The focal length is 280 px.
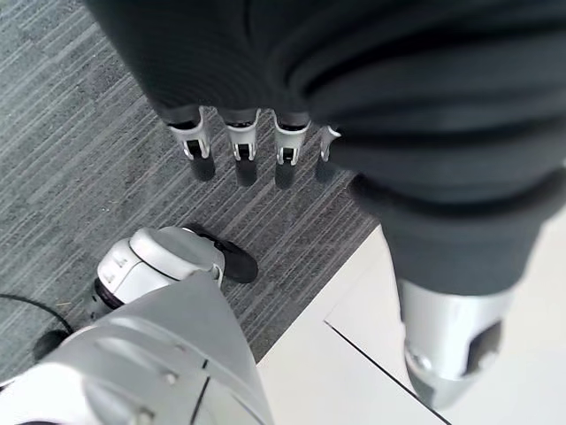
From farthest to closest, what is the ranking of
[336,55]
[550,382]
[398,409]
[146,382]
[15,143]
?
[15,143] > [398,409] > [550,382] > [146,382] > [336,55]

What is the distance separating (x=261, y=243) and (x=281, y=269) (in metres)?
0.077

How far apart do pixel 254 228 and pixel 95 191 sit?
310mm

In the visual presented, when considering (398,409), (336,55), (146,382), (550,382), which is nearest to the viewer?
(336,55)

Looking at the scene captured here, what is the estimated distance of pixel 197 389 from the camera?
104mm

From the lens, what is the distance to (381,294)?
0.473 meters

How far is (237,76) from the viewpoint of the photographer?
6.6cm

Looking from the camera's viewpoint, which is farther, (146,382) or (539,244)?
(539,244)

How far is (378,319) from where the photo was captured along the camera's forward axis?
43.5 cm

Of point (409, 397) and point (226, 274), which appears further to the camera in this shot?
point (226, 274)

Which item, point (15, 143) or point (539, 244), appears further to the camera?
point (15, 143)

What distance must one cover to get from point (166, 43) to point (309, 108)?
0.109 ft

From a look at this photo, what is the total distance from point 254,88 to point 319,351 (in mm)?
488

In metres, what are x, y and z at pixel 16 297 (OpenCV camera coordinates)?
(-0.498, 0.125, 0.499)

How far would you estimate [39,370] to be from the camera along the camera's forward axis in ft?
0.290

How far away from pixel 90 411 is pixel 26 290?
1.981ft

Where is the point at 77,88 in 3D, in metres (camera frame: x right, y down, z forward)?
(-0.396, -0.263, 0.515)

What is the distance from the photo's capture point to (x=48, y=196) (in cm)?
50.8

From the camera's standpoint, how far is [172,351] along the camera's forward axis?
0.364 feet

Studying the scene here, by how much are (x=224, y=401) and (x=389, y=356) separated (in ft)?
1.044

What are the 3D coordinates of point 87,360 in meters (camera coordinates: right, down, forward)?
(-0.066, 0.043, 0.090)

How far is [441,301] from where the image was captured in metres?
0.067

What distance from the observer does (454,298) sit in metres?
0.065
